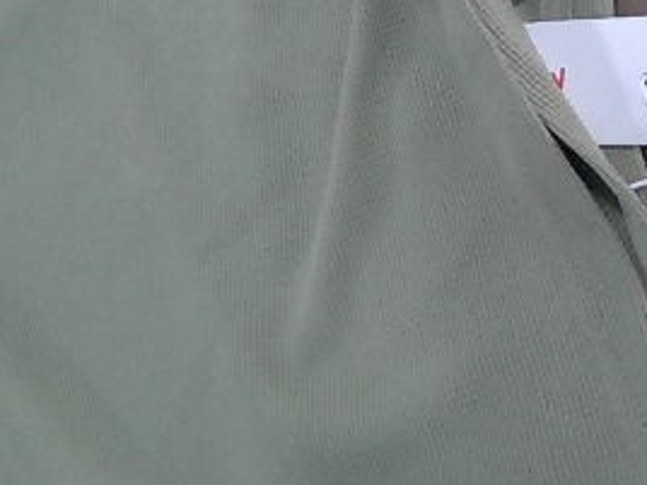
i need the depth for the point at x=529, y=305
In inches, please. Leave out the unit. 12.6
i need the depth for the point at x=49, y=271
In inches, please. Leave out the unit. 17.5
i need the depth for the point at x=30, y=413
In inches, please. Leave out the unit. 17.1
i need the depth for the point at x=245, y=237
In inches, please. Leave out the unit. 15.4
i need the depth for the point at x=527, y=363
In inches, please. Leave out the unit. 12.5
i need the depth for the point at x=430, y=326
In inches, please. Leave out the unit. 13.4
